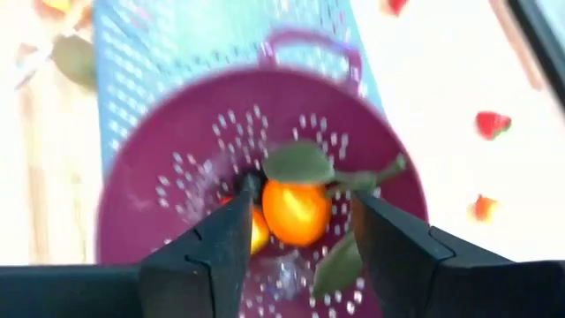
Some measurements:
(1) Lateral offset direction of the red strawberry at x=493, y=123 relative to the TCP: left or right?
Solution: Right!
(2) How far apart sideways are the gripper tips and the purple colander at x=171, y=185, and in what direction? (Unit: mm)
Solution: From here, 75 millimeters to the left.
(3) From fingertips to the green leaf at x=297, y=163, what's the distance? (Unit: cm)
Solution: 5.5 centimeters.
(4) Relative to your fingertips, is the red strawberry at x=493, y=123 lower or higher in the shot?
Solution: The red strawberry at x=493, y=123 is higher in the shot.
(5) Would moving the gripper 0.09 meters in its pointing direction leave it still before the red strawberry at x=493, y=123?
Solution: Yes.
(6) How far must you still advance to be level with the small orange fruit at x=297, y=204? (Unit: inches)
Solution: Close to 1.7 inches.
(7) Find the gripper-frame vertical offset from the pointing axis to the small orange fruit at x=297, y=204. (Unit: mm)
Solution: Go 23 millimeters down.
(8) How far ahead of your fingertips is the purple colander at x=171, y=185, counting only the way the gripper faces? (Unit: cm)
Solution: About 5.5 centimeters, forward only.
